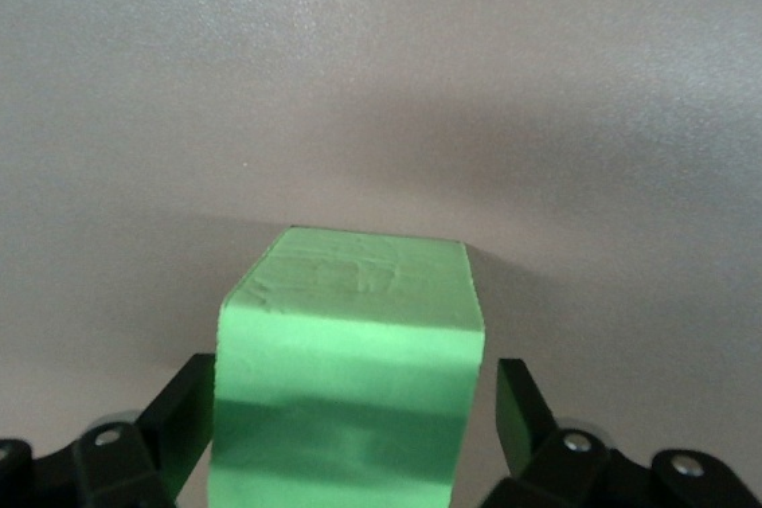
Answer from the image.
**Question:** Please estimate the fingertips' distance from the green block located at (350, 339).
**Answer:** The gap is 5.6 centimeters.

